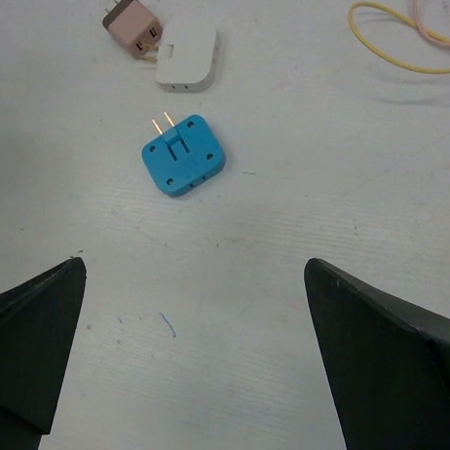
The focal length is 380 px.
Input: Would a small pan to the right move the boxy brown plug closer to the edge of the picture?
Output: Yes
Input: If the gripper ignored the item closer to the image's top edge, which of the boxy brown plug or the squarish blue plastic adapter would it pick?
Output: The squarish blue plastic adapter
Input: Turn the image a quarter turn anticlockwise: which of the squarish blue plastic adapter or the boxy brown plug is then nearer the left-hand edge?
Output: The boxy brown plug
